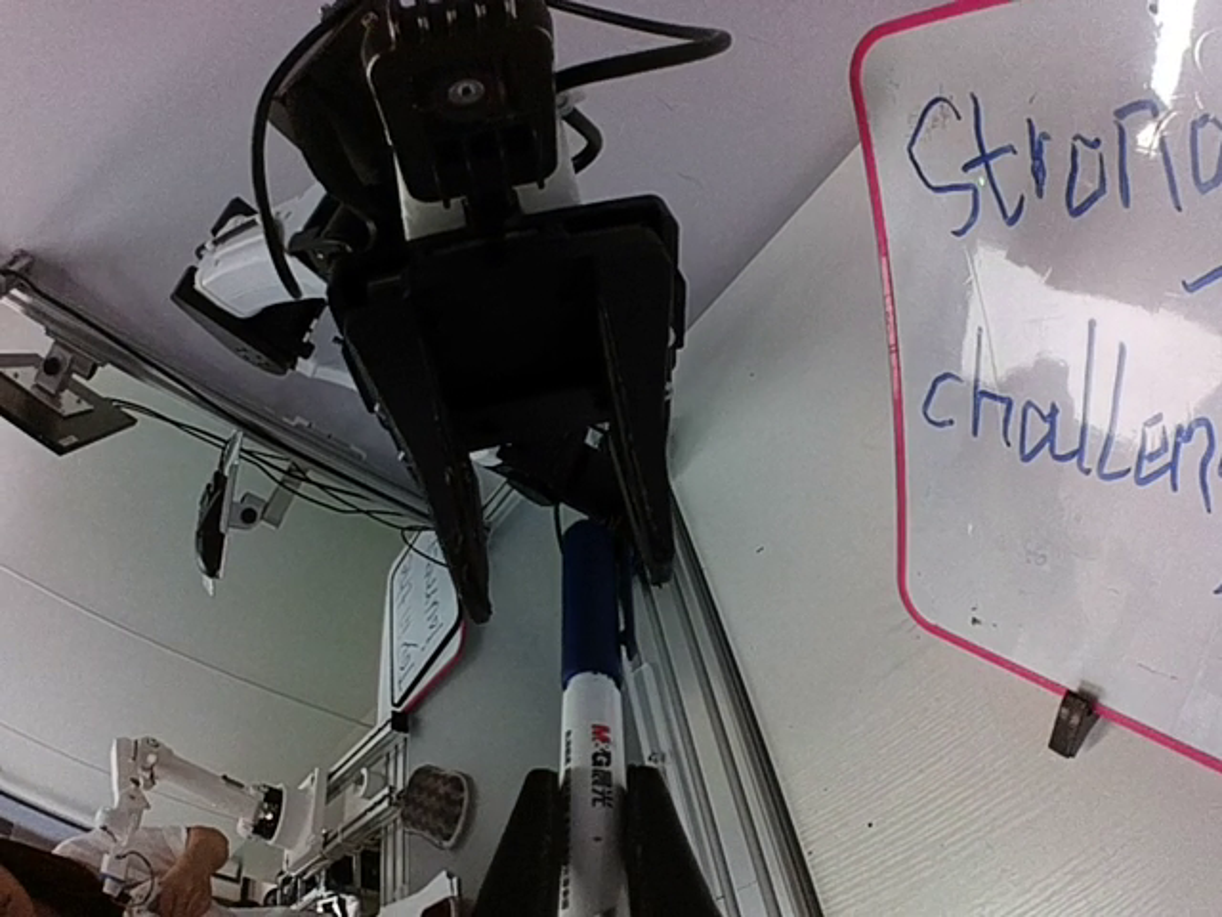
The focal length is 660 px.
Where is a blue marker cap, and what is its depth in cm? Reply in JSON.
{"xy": [592, 583], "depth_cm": 12.6}
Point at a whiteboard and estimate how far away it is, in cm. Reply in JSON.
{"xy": [1041, 134], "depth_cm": 18.1}
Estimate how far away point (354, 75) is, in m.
0.17
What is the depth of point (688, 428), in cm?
66.1
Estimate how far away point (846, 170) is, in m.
0.63
